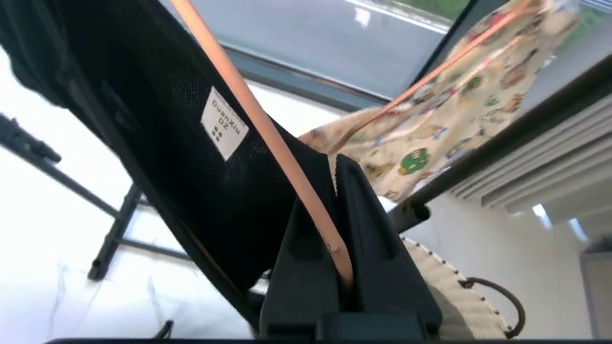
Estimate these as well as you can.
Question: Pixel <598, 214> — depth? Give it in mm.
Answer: Approx. 1210 mm.

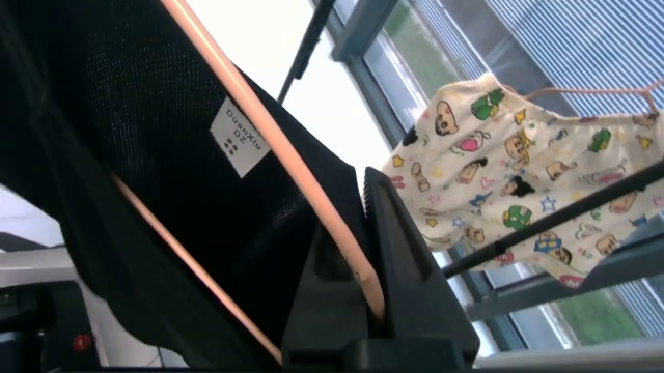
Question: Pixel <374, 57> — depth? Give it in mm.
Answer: Approx. 1860 mm.

